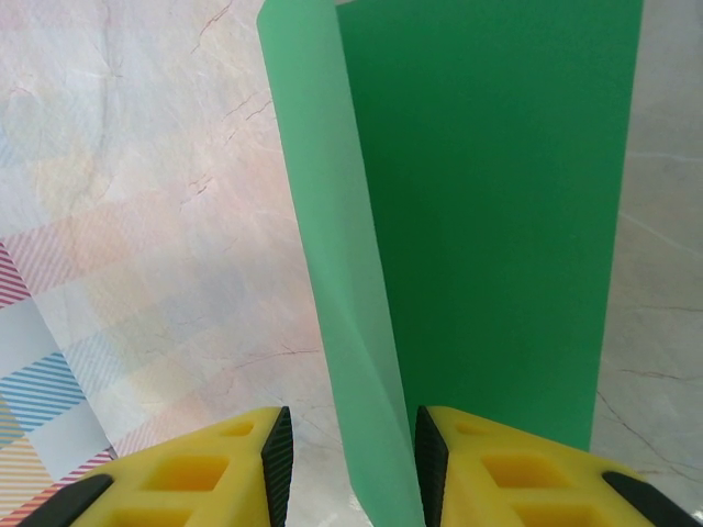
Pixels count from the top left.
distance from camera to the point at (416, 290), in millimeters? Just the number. 122
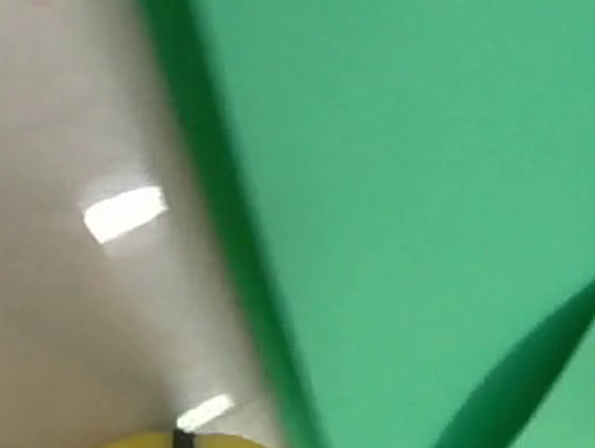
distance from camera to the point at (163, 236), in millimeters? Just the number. 83
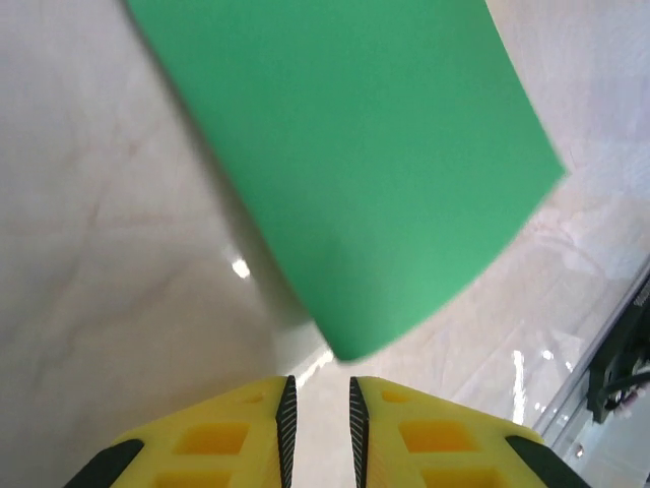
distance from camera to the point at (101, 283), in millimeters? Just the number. 68
